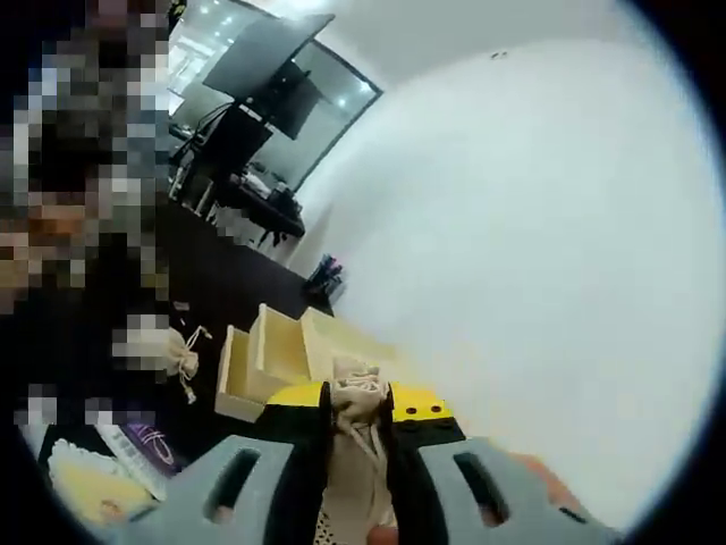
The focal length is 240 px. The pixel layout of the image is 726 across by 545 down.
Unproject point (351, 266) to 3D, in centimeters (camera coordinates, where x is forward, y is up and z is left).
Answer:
(83.6, 2.0, 3.2)

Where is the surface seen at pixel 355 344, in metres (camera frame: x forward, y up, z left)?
(0.378, -0.117, 0.008)

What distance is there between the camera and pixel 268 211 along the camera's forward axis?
1306 mm

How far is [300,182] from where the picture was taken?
8.100 ft

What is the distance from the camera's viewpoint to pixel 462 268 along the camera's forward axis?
0.469m

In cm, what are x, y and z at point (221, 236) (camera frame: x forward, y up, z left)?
(64.1, 10.8, 42.2)

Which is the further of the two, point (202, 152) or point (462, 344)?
point (202, 152)

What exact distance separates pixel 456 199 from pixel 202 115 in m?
2.694

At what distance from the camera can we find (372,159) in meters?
1.236

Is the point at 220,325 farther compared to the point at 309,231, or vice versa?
the point at 309,231

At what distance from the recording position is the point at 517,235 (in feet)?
1.281

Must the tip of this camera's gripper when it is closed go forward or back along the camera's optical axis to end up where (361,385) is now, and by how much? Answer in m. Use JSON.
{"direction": "back", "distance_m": 0.032}

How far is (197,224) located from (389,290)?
23.13 inches

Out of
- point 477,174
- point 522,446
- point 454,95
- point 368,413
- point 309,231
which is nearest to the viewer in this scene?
point 368,413

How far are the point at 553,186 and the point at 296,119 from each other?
128.9cm

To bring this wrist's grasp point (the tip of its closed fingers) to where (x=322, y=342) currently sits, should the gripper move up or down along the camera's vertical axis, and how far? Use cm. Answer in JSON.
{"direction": "down", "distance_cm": 3.9}

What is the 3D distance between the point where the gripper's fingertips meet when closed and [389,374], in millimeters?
264

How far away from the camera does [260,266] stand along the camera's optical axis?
2.235 ft

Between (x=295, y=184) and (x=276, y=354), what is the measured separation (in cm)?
252.3

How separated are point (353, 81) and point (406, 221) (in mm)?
2414

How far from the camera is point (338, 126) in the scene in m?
2.289

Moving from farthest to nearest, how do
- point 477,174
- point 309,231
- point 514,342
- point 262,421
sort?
point 309,231
point 477,174
point 514,342
point 262,421

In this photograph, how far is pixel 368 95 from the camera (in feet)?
7.148

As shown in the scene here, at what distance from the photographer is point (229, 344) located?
29.4cm

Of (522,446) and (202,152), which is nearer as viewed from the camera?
(522,446)

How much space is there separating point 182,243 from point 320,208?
42.53 inches

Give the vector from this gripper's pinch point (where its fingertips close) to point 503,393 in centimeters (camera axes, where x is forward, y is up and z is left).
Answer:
(15.6, -12.9, -20.5)
